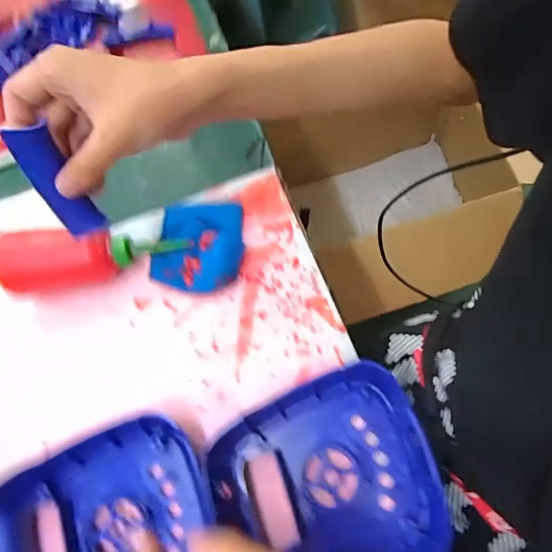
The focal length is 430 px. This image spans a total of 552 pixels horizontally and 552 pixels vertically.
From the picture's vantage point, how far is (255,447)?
14.56 inches

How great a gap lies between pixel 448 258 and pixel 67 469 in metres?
0.782

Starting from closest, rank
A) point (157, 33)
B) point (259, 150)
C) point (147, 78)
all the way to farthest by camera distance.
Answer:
point (147, 78) → point (259, 150) → point (157, 33)

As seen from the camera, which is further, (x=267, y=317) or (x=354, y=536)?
(x=267, y=317)

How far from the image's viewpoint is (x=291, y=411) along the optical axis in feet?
1.256

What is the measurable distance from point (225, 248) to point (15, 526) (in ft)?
0.970

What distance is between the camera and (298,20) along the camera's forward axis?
1494mm

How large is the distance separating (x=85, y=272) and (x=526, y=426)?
0.449m

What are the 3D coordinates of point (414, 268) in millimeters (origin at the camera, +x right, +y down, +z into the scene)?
(304, -15, 916)

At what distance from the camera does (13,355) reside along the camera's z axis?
459 mm

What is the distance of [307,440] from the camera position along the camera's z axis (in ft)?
1.215

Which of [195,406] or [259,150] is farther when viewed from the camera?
[259,150]

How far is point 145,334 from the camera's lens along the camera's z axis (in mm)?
439

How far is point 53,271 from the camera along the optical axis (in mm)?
431

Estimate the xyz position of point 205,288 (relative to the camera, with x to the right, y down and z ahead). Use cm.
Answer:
(-6.8, 1.4, 43.9)

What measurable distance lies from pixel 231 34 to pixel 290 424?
1504 millimetres

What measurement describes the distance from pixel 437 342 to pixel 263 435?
232mm

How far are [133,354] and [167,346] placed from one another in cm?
3.3

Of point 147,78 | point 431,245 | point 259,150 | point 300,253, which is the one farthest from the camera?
point 431,245

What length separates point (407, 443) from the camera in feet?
1.156

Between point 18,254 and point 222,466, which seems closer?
point 222,466

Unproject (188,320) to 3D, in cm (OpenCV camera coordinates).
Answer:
(-8.5, 4.6, 43.9)

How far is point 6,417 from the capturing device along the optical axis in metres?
0.431
